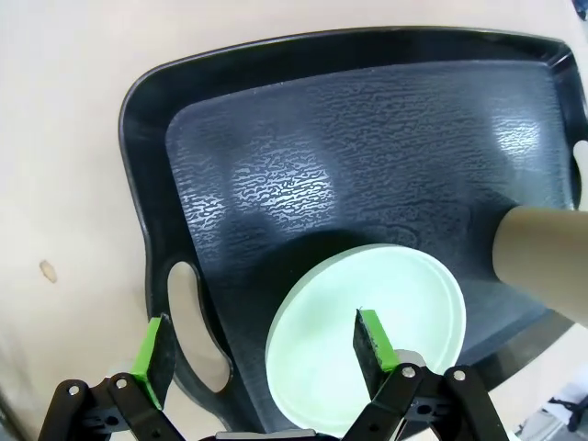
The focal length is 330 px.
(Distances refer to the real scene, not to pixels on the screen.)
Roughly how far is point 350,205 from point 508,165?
14.4cm

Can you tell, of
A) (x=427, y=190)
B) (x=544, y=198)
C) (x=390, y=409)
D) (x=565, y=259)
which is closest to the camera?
(x=390, y=409)

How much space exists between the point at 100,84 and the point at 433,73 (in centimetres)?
21.5

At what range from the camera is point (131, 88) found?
0.460ft

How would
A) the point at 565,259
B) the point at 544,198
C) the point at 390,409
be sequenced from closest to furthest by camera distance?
the point at 390,409
the point at 565,259
the point at 544,198

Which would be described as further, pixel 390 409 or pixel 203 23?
pixel 203 23

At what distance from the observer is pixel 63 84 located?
0.508 ft

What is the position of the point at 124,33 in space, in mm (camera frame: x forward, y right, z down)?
(159, -101, -115)

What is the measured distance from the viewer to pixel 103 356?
184 mm

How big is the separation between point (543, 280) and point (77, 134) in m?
0.305

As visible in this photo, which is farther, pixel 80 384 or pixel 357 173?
pixel 357 173

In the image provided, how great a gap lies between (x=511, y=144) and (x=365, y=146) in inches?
5.31

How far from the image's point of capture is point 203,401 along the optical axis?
170 millimetres

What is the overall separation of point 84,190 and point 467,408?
0.209m

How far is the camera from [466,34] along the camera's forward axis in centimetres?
18.0

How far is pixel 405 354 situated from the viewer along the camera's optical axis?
0.354 feet

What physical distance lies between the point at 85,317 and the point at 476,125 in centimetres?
30.0

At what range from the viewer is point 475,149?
0.708 ft

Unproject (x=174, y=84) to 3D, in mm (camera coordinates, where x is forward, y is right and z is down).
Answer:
(154, -61, -73)

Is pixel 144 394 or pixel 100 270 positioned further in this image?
pixel 100 270

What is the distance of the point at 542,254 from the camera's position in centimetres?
17.5

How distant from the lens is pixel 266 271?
19.5 cm

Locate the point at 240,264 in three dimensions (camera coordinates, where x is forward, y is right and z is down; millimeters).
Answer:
(192, -31, 23)
